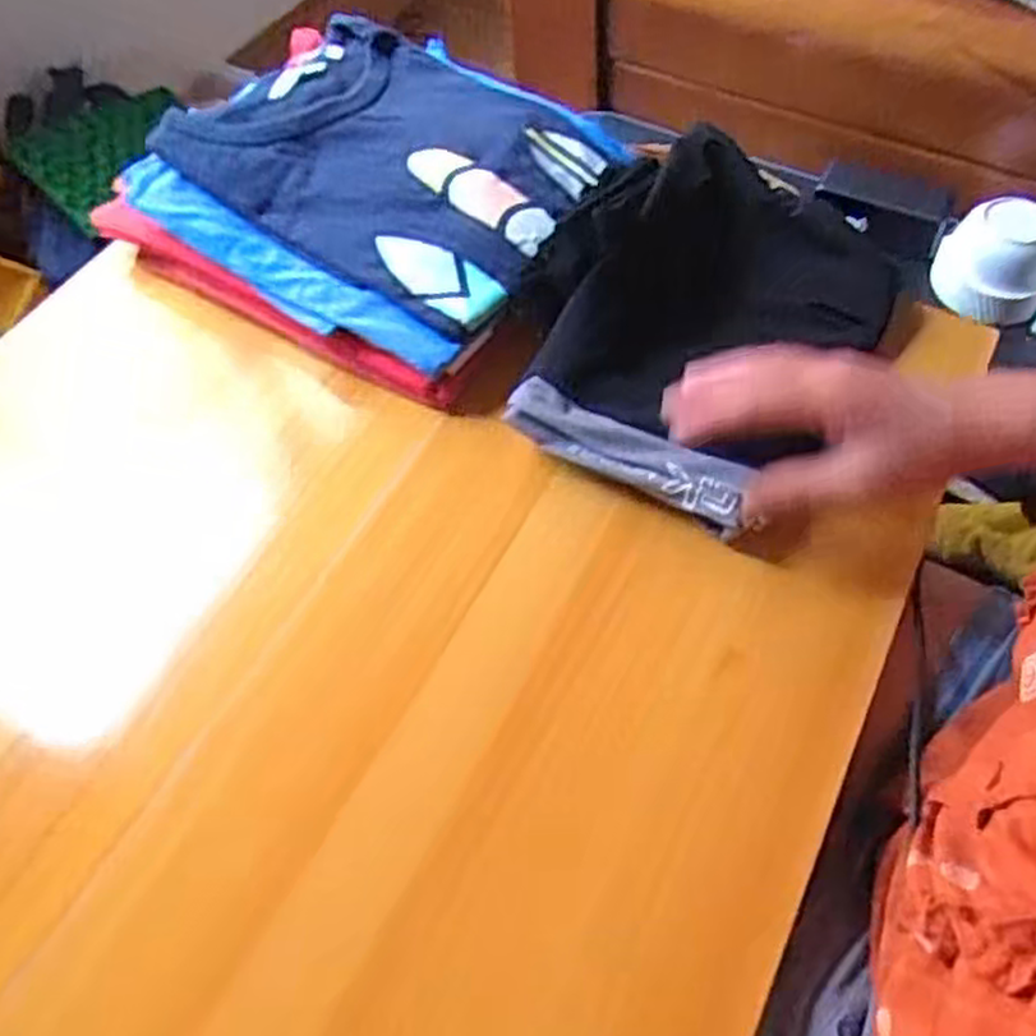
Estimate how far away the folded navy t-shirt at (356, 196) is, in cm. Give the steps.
Opposite edges: (167, 114), (507, 297)
True size ~ 26.3 cm
Size in the image = sqrt((507 - 167)**2 + (297 - 114)**2) = 386 px
Focal length ~ 930 px
Depth = focal length * true size / size in the image = 930 * 26.3 / 386 = 63.4 cm
